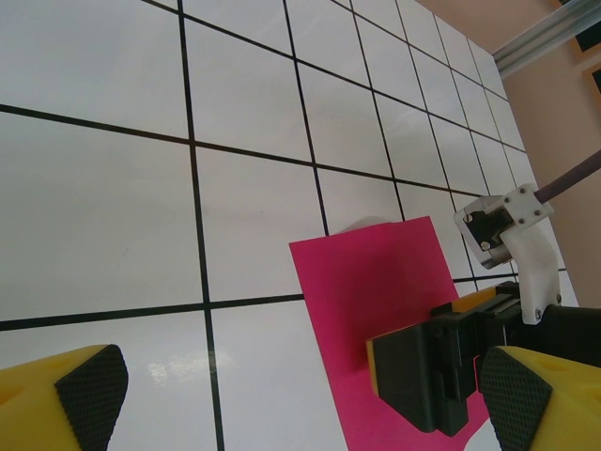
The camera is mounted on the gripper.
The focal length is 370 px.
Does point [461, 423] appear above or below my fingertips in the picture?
Below

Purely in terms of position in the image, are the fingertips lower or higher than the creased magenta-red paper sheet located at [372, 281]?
Lower

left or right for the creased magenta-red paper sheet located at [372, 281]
Right

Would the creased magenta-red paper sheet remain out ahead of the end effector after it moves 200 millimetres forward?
Nope

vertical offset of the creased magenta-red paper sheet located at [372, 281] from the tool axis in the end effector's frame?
Down: 95 millimetres

